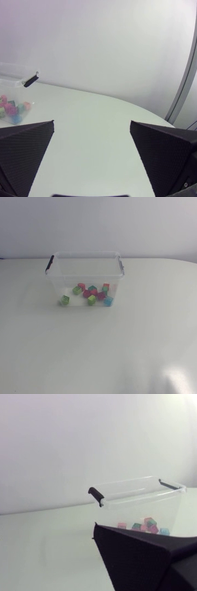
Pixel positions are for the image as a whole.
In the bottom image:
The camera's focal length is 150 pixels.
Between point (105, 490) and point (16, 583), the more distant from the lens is point (105, 490).
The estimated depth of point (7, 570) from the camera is 34.1 centimeters.
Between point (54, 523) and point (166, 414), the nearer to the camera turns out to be point (54, 523).
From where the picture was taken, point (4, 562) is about 37.4 centimeters away.
